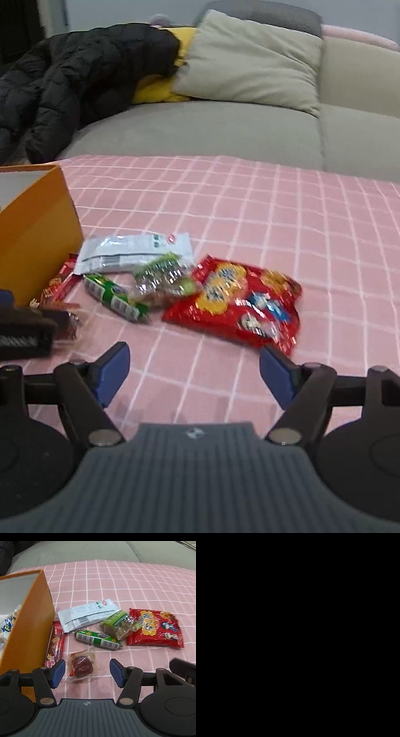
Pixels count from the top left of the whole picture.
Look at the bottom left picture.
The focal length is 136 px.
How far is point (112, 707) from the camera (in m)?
0.055
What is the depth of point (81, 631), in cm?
24.6
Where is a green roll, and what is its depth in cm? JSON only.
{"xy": [97, 638], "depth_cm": 23.6}
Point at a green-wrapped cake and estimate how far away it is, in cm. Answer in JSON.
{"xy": [118, 624], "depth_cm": 23.0}
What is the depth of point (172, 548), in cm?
63.5
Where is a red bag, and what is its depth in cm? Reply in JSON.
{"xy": [155, 628], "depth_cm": 24.0}
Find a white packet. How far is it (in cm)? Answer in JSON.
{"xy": [86, 615], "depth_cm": 28.0}
